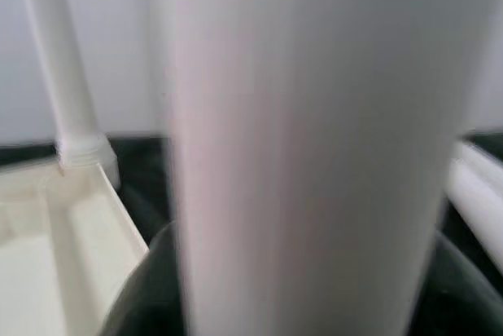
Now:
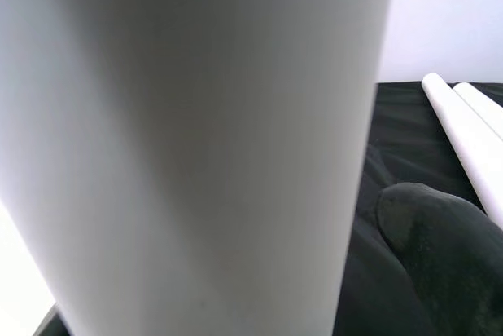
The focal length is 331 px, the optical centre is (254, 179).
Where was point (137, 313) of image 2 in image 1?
out of view
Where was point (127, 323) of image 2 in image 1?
out of view
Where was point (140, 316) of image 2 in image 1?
out of view
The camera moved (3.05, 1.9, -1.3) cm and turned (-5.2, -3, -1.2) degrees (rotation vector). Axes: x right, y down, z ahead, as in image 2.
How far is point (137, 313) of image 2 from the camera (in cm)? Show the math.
Match in image 1: out of view, so can't triangulate
Depth by eye ≈ 6.2 cm
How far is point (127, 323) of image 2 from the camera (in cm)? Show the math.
Match in image 1: out of view, so can't triangulate
Depth by eye ≈ 6.3 cm
